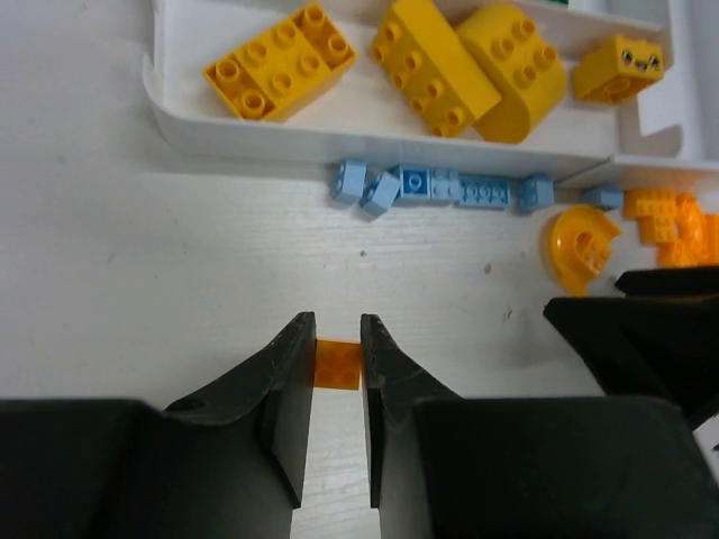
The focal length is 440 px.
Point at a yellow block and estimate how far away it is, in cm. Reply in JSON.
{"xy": [416, 45], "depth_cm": 19.5}
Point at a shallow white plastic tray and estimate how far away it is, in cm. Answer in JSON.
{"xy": [363, 120], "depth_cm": 21.7}
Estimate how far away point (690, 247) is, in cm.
27.2
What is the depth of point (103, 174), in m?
0.182
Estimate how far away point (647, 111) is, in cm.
27.7
